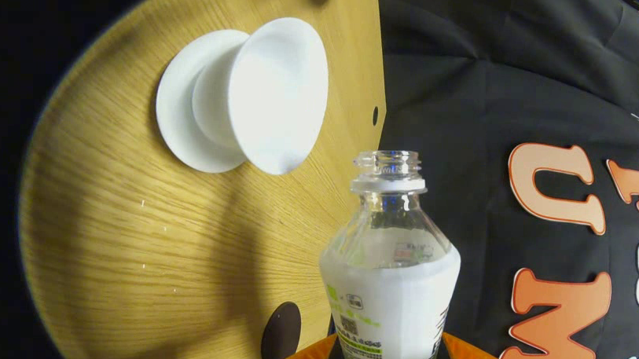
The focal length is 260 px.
Can you tell how far the point at <586, 178> is from the camera, in inches? Leave out the unit.
Answer:
15.0
Quick one: the point at <455, 111> nearer the lens than the point at <385, 277>?
Answer:
no
Is the point at <387, 210> less than 2 in out from the lens?
Answer:
no
